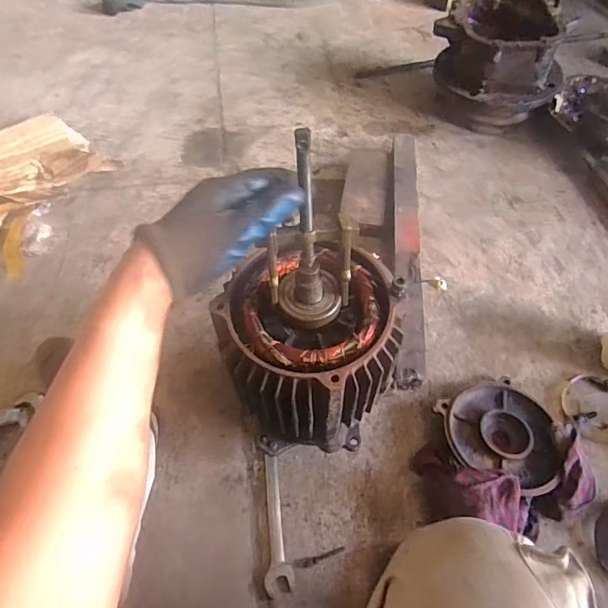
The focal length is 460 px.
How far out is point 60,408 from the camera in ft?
0.910

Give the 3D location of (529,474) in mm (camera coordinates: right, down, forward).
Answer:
(329, 248, 650)

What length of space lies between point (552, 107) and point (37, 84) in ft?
4.394

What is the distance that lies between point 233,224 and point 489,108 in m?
0.954

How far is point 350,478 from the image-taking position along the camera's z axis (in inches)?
27.72

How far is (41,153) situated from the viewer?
107.3cm

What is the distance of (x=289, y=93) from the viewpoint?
1223 mm

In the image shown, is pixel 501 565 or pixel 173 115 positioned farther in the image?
pixel 173 115

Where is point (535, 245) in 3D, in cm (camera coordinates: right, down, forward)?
(48.3, -12.2, 93.9)

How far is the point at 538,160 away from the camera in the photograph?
1096 millimetres

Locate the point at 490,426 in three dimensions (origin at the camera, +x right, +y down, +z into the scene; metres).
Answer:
(0.289, 0.189, 0.693)

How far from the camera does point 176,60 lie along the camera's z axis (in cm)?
135.0

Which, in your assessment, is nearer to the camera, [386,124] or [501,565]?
[501,565]

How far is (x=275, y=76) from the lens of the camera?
1271mm

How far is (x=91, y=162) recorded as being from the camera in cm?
106.8

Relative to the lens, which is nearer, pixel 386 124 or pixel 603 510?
pixel 603 510

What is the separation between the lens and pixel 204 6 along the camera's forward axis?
149.5 cm

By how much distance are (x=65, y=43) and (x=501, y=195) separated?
1.319 meters

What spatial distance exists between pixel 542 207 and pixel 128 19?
134.0cm

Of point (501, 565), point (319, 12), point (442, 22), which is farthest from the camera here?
point (319, 12)

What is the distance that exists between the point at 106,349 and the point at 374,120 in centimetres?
105.3

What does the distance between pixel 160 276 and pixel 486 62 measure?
3.246 feet

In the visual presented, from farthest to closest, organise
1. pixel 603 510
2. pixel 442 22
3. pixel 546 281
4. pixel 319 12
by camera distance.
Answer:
pixel 319 12 → pixel 442 22 → pixel 546 281 → pixel 603 510
